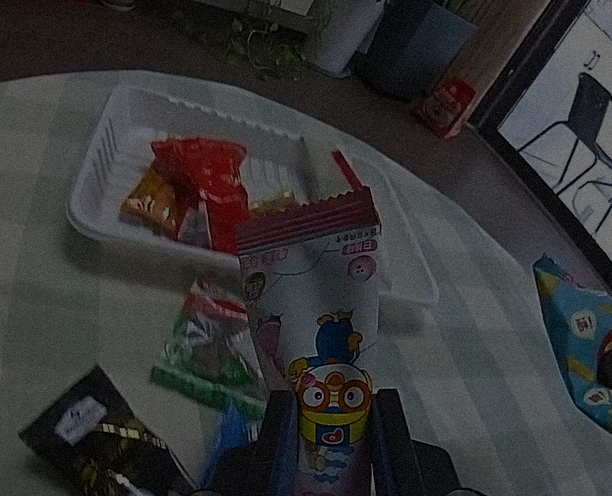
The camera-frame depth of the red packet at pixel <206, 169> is 13.5 in.
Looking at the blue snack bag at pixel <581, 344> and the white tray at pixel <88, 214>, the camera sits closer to the blue snack bag.
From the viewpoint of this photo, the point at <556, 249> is 81.2 in away.
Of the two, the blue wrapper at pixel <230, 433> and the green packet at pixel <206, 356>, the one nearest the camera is the blue wrapper.
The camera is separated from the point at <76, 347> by 9.7 in.
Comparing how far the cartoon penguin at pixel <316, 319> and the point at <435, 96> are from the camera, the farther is the point at <435, 96>.
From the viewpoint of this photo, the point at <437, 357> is 15.0 in away.
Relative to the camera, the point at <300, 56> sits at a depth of 81.8 in.
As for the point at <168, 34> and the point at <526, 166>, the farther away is the point at <526, 166>.
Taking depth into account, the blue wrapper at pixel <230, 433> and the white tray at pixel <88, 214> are 6.3 in apart.
